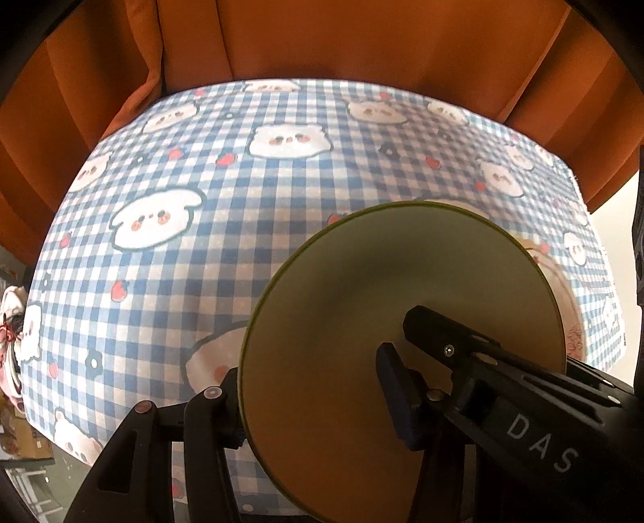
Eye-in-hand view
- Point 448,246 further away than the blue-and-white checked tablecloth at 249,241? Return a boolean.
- false
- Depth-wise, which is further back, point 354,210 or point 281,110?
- point 281,110
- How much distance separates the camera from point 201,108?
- 286 mm
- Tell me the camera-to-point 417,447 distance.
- 60 mm
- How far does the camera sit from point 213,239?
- 204 mm
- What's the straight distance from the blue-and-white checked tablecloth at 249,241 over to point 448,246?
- 163 mm
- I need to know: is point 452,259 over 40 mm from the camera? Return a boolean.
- true
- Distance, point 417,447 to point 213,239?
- 212 mm
